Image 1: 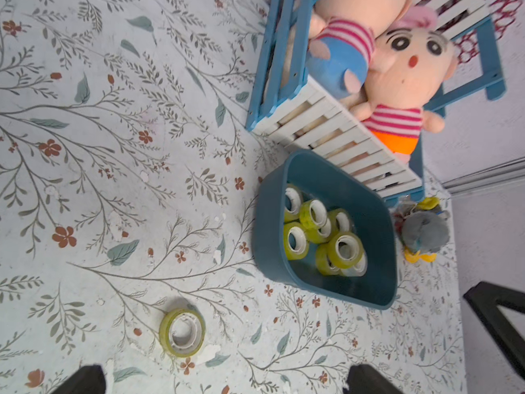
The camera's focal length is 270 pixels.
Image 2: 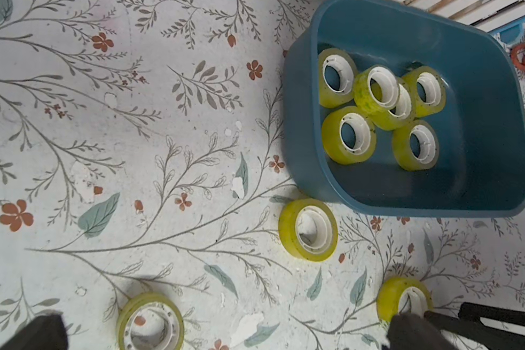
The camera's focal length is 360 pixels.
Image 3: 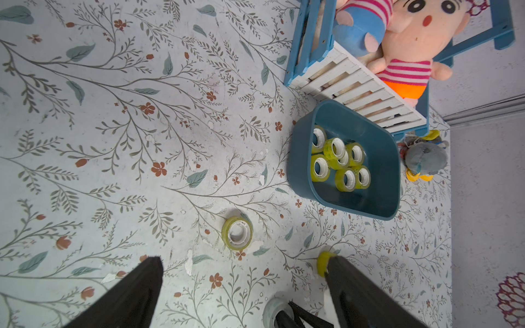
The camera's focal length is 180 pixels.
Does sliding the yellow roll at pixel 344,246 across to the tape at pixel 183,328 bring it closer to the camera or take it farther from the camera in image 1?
closer

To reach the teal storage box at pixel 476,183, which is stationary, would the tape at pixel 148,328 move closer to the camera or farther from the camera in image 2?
farther

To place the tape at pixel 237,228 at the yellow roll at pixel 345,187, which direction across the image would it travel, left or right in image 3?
right

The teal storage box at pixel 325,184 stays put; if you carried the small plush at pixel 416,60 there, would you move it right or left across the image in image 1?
left

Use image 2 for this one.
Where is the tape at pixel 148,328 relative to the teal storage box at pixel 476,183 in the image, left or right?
left

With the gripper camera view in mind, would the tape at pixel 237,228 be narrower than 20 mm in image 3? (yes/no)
no

